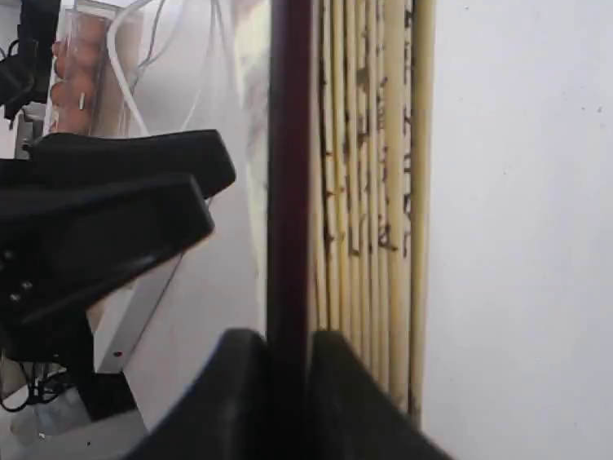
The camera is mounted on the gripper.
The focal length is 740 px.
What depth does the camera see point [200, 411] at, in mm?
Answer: Approx. 88 millimetres.
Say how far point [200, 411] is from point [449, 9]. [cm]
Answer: Approx. 29.9 centimetres.
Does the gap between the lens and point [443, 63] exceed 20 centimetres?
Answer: Yep.
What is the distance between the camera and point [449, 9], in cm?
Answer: Approx. 34.7 centimetres.
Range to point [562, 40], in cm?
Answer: Approx. 28.1 centimetres.
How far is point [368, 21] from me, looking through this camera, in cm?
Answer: Approx. 11.6 centimetres.
